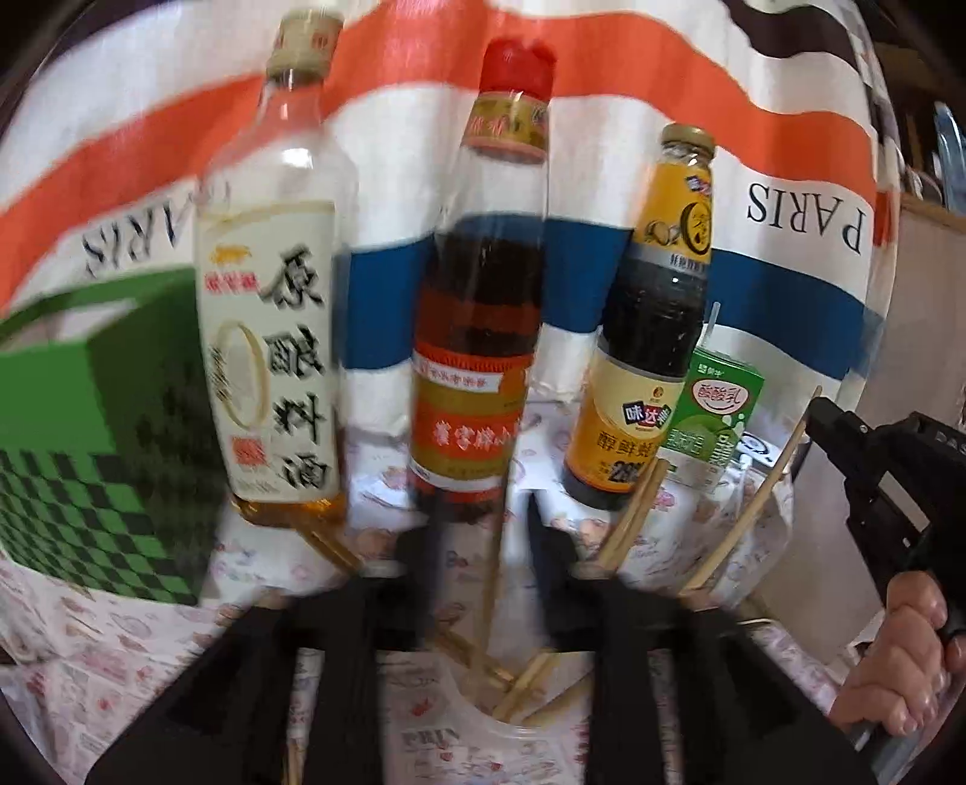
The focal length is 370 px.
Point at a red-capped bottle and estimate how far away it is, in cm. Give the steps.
Position in the image: (477, 317)
Opposite edges: (425, 273), (542, 284)
Size in the image = √((542 − 425)² + (284 − 273)²) = 118 px
Physical size ≈ 5.5 cm
Distance from the camera = focal length × physical size / size in the image = 370 × 5.5 / 118 = 17.2 cm
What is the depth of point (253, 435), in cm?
14.5
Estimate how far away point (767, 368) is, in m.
0.24
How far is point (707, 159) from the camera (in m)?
0.15
